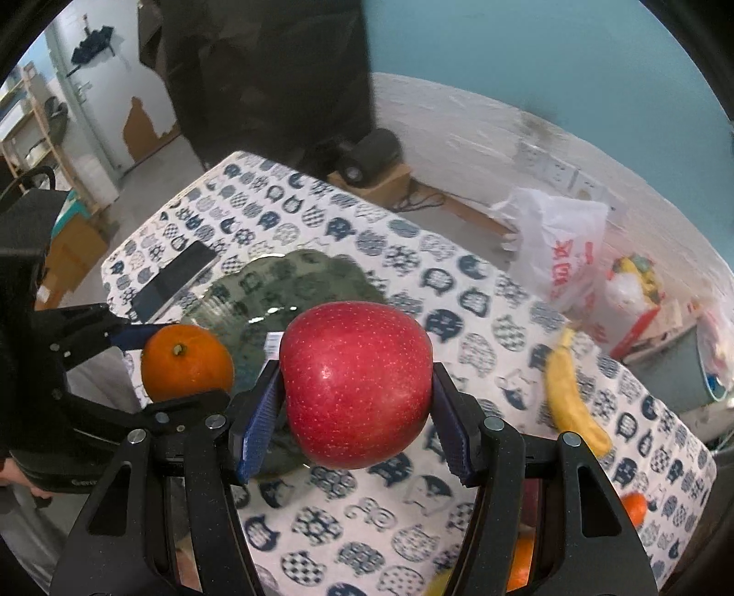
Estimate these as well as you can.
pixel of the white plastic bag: (x=558, y=248)
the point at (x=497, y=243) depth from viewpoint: 31.4 inches
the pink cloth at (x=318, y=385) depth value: Not visible
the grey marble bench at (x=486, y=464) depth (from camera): Not in view
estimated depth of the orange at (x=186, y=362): 5.5 inches
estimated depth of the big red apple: 3.5 inches
